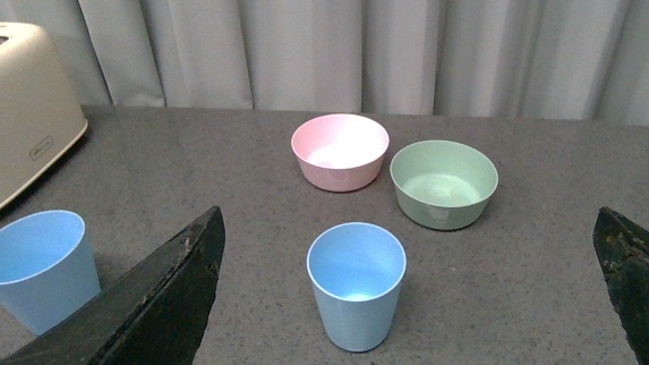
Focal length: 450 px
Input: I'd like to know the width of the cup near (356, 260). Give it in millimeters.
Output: About 73 millimeters.
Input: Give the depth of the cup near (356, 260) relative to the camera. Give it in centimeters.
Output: About 39.4 centimeters.
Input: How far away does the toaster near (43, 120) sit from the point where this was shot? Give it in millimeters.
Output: About 550 millimeters.
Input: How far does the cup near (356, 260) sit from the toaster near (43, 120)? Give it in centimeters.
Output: About 43.4 centimeters.
